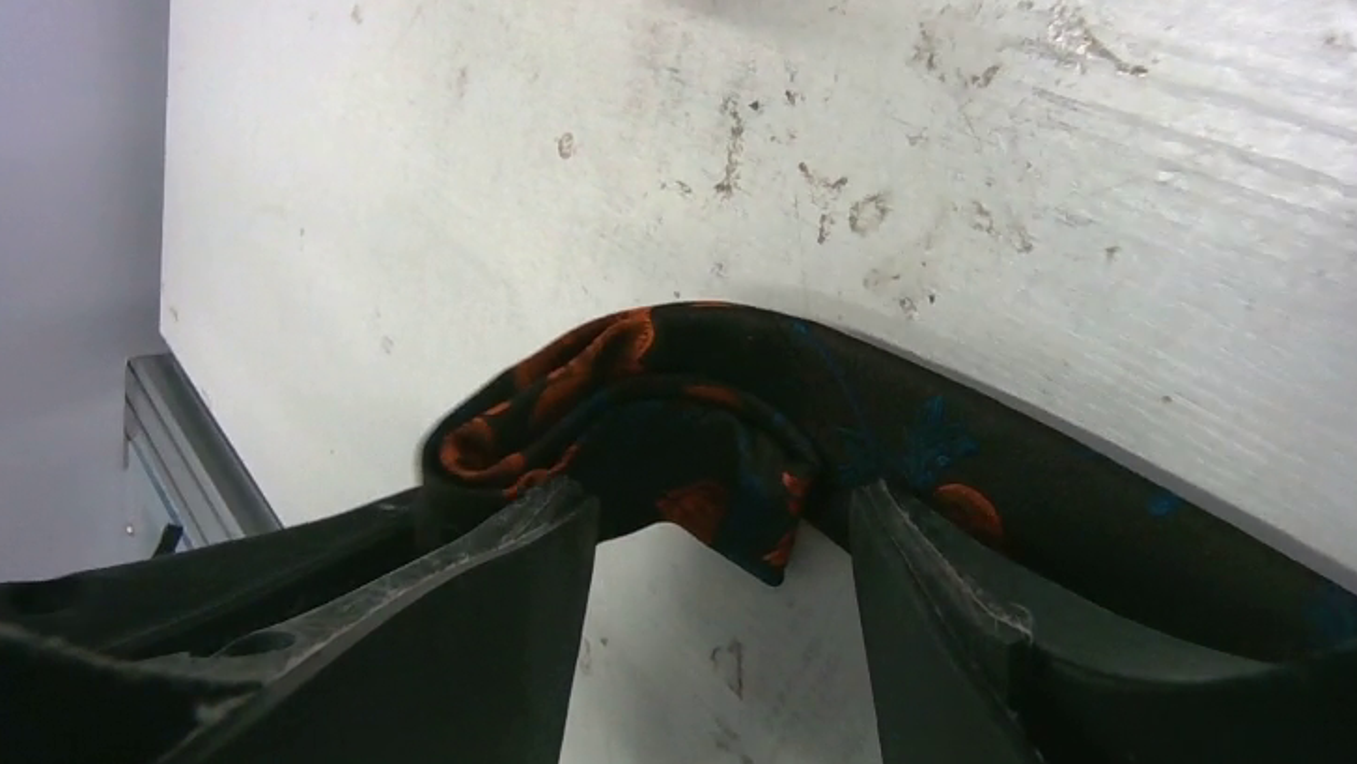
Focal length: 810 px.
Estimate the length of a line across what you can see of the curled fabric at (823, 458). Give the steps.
Real span ≈ 13.2 cm
Edge pixels: (482, 388), (1281, 553)
Apparent span = √((1281 - 482)² + (553 - 388)²) = 816 px
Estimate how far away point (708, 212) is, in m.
0.189
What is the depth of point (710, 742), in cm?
20.6
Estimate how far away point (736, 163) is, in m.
0.181
